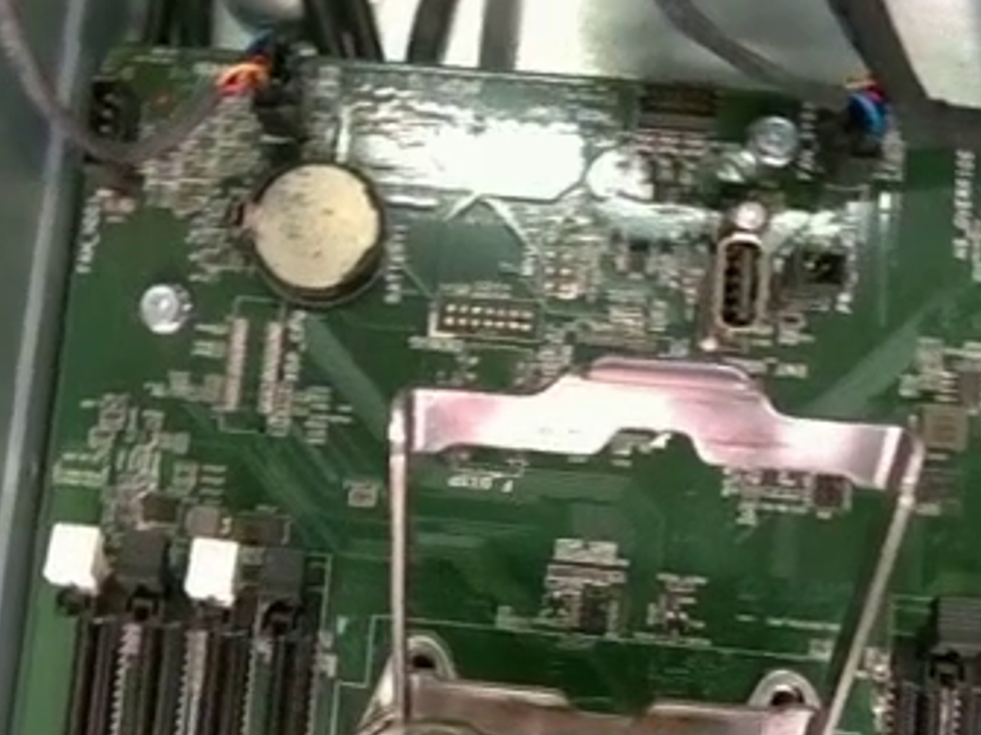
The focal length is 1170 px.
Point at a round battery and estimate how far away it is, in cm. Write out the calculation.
Pixel: (311, 226)
Endpoints: (261, 268), (373, 187)
Size in pixels = √((373 − 261)² + (268 − 187)²) = 138 px
Actual size ≈ 2.1 cm
Distance = focal length × actual size ÷ size in pixels = 1170 × 2.1 ÷ 138 = 17.8 cm
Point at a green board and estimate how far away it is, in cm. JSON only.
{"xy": [513, 317], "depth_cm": 18.3}
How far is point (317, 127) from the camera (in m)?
0.188
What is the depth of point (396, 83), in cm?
18.8
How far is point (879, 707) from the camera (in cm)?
17.4
